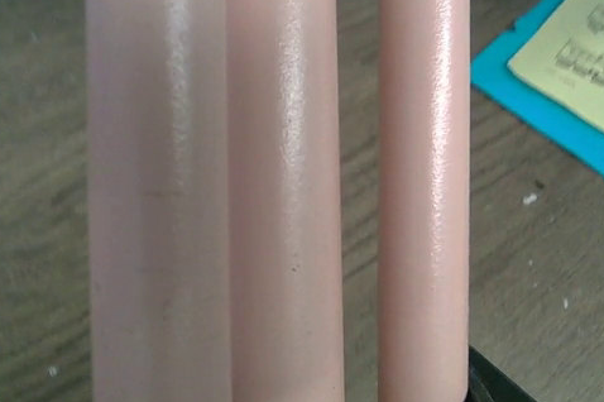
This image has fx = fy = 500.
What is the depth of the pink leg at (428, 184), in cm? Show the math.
Physical span ≈ 1.2 cm
Opposite edges: (380, 184), (468, 184)
Span in pixels = 468 − 380 = 88 px
Distance from the camera = focal length × physical span ÷ span in pixels = 500 × 1.2 ÷ 88 = 6.8 cm
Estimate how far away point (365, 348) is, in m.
0.235
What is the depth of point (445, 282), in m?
0.065
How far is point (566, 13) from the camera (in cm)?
35.5
